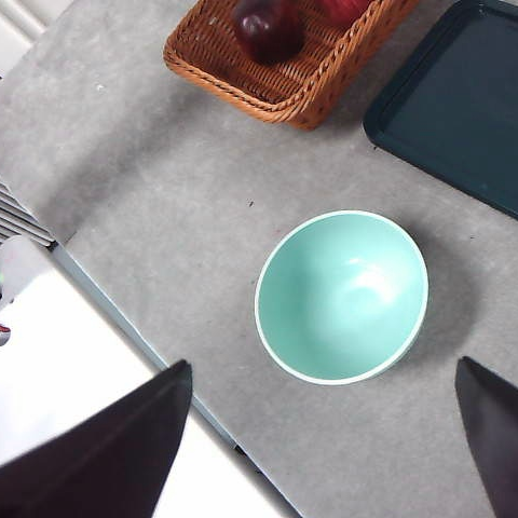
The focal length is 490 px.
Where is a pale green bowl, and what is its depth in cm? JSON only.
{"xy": [342, 290], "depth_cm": 36.6}
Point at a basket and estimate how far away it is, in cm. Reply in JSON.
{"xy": [210, 49], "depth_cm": 49.7}
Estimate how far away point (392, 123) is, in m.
0.417
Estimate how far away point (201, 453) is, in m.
0.370
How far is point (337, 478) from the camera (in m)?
0.329
